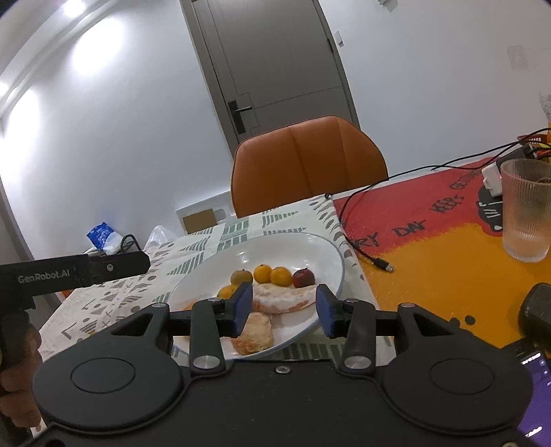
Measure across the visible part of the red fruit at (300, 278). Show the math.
Real size ≈ 2.5 cm
Edge pixels: (292, 280), (314, 275)
Size in pixels = √((314 − 292)² + (280 − 275)²) = 23 px
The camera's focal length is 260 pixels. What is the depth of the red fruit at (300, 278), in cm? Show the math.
Depth = focal length × real size / size in pixels = 260 × 2.5 / 23 = 28.3 cm
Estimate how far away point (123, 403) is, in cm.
3.6
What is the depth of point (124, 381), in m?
0.042
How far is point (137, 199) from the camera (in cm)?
176.6
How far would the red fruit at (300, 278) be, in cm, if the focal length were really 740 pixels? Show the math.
Depth = focal length × real size / size in pixels = 740 × 2.5 / 23 = 80.4 cm
